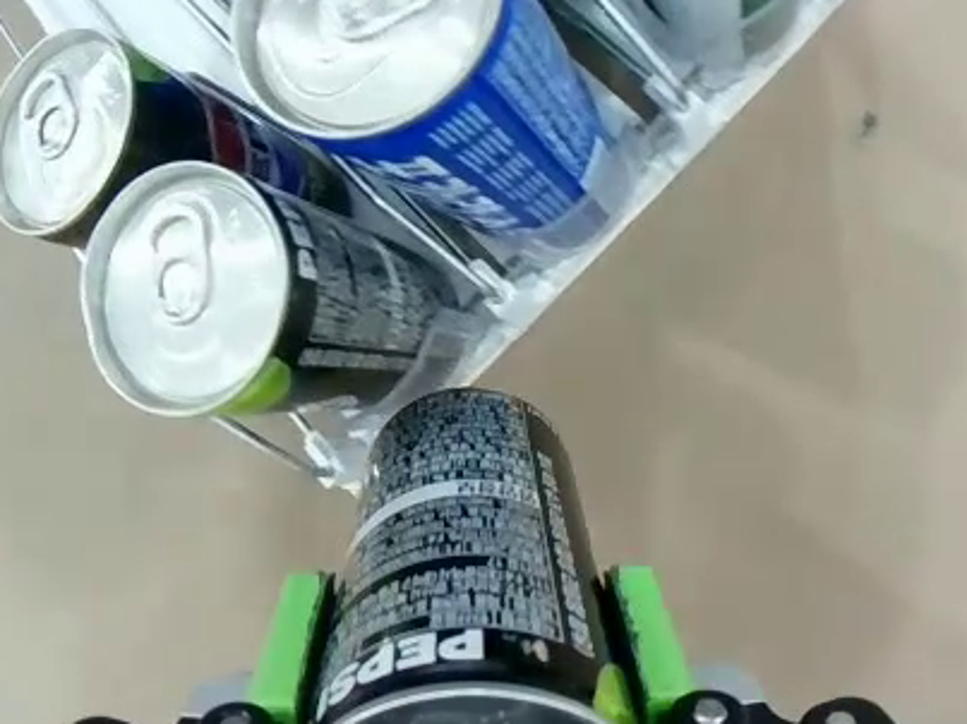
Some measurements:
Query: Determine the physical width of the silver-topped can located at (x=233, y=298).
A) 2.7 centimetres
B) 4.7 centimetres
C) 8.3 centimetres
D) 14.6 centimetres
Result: B) 4.7 centimetres
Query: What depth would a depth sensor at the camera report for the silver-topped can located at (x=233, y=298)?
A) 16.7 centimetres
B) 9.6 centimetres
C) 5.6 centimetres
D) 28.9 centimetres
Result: A) 16.7 centimetres
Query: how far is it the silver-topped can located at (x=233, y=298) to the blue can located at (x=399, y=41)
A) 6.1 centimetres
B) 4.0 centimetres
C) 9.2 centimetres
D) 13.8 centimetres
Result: A) 6.1 centimetres
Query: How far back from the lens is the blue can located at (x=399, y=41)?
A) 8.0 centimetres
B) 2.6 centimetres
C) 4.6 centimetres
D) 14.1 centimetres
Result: D) 14.1 centimetres
